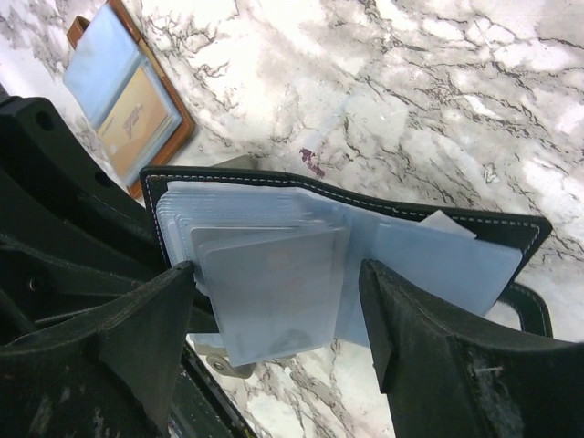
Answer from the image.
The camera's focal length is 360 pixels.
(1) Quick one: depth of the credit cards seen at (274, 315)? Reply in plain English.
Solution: Estimated at 16.3 cm.
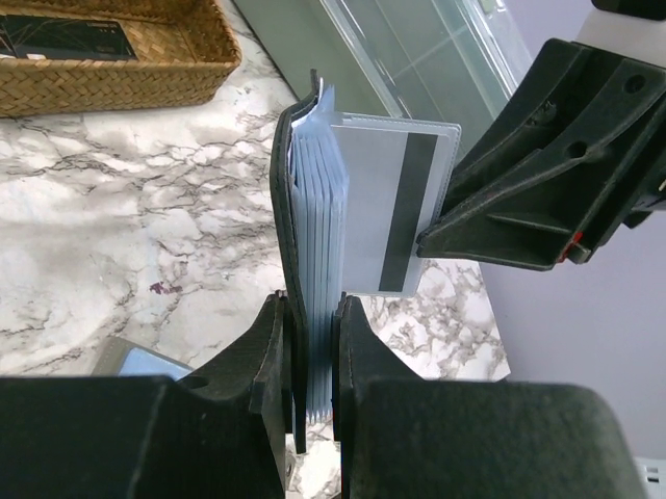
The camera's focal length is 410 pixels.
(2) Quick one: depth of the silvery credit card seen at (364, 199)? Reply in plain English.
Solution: Estimated at 18.2 cm.
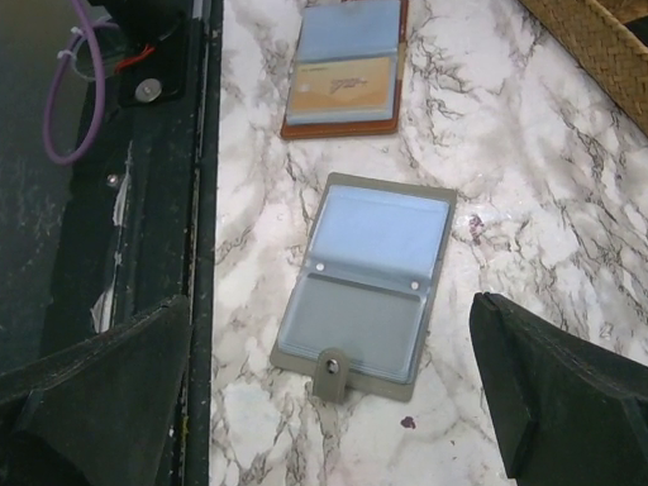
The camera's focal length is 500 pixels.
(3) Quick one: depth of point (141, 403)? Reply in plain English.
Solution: Estimated at 11.8 cm.
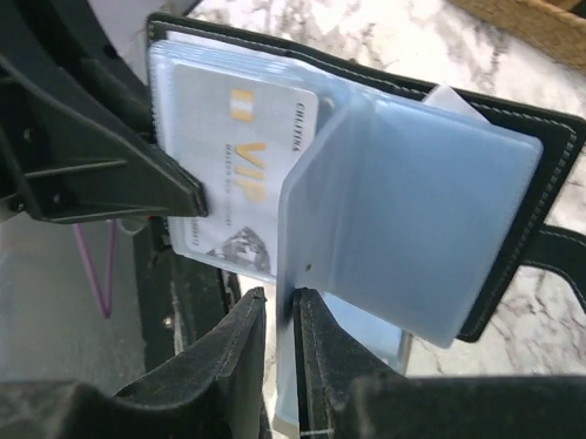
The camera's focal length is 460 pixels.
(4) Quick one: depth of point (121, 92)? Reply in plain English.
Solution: Estimated at 20.2 cm.
